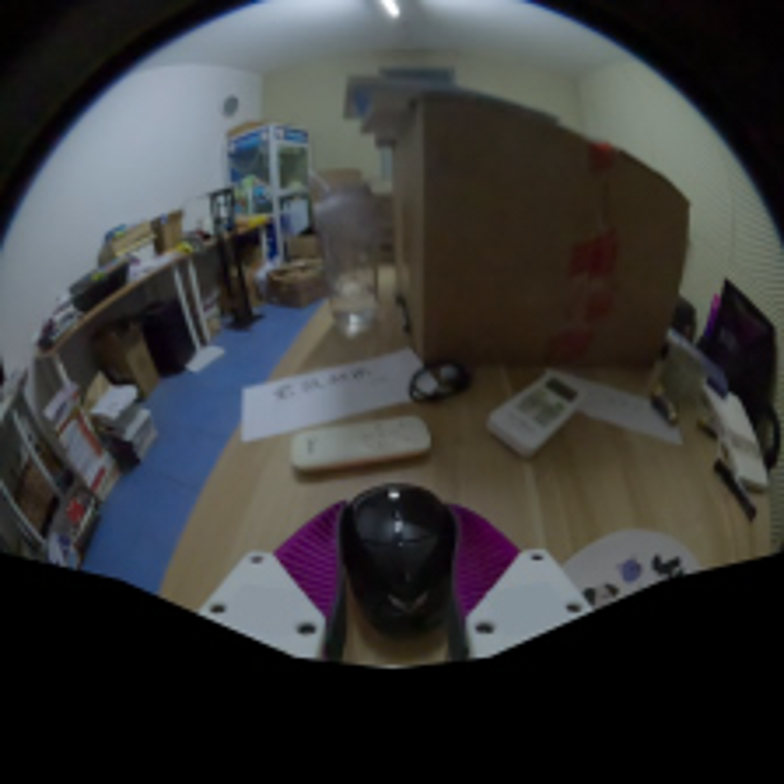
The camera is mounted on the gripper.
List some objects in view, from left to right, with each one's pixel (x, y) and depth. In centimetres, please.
1. cardboard box: [166, 232], 154.8 cm
2. black computer tower: [166, 330], 155.7 cm
3. cardboard box: [299, 285], 228.6 cm
4. cardboard box: [306, 246], 271.5 cm
5. white paper sheet: [344, 390], 33.9 cm
6. clear plastic bottle: [348, 229], 35.3 cm
7. white remote control: [390, 439], 26.1 cm
8. cardboard box: [526, 239], 26.7 cm
9. white air conditioner remote: [533, 414], 27.4 cm
10. white paper sheet: [607, 404], 30.6 cm

